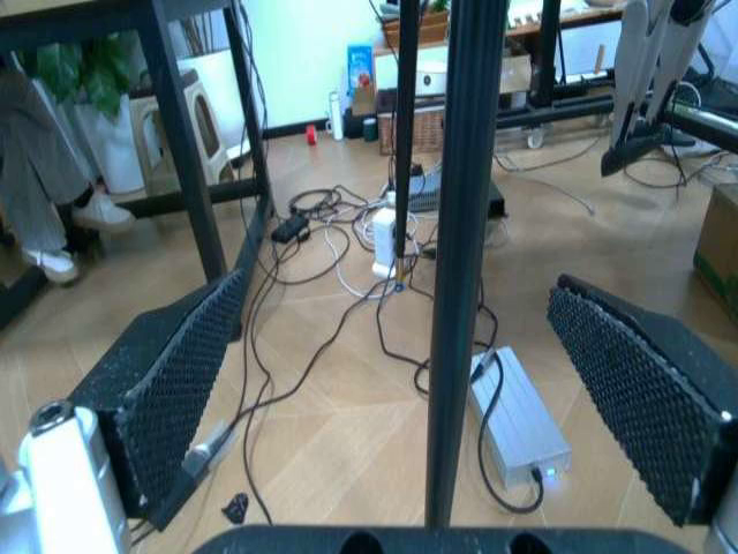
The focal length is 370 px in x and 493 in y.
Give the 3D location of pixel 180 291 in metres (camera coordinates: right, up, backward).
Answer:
(-0.705, -0.039, -1.406)

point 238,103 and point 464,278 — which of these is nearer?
point 464,278

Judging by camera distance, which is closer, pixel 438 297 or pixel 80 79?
pixel 438 297

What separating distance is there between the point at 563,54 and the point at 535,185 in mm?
877

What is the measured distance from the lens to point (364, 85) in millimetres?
2313

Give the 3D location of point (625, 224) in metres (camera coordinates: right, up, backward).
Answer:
(0.936, 0.144, -1.352)

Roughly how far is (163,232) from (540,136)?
6.312ft

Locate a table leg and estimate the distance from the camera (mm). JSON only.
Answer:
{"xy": [456, 264], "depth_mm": 363}

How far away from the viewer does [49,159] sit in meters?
1.375

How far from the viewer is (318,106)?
2606 millimetres

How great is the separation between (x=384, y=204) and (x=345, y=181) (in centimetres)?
36.2

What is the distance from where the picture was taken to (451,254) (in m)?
0.362

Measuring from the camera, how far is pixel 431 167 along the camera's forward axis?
1931mm

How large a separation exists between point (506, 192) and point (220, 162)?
1.480 metres

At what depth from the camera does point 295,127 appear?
2648mm

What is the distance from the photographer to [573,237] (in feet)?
4.378

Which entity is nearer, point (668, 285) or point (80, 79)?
point (668, 285)

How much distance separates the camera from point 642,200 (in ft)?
4.794
